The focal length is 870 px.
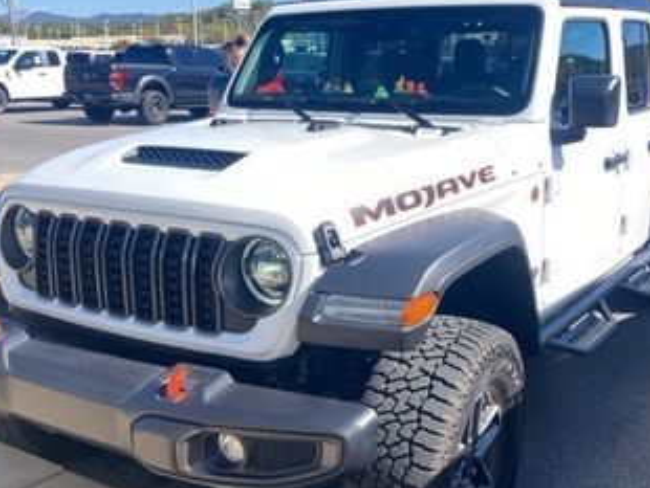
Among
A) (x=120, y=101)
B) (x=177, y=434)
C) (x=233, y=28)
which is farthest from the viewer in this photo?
(x=233, y=28)

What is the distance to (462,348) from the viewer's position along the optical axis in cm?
264

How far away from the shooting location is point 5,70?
23742 millimetres

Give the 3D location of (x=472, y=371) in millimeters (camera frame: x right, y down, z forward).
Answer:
(443, 383, 2600)

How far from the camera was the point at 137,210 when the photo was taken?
274cm

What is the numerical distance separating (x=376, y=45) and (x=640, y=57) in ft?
5.45

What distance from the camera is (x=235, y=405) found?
236 centimetres

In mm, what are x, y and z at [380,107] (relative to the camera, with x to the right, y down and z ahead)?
(233, -569, 3674)

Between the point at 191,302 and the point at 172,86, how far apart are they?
723 inches

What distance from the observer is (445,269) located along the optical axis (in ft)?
8.30

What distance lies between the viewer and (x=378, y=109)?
3.67m

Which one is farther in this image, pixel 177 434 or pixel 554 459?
pixel 554 459

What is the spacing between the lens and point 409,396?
2.53 metres

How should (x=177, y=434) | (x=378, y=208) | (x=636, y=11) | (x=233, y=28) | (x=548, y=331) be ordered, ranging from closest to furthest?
1. (x=177, y=434)
2. (x=378, y=208)
3. (x=548, y=331)
4. (x=636, y=11)
5. (x=233, y=28)

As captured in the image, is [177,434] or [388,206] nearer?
[177,434]

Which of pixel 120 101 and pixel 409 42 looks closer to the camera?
pixel 409 42

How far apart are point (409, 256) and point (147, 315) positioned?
845mm

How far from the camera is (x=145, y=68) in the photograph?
19914 mm

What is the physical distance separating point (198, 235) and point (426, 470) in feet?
3.13

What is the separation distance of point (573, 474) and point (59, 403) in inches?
83.1

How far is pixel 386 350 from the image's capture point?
2359 millimetres

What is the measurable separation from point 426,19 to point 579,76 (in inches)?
27.7

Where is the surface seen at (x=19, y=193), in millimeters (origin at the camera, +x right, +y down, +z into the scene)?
(-1061, -174, 3075)
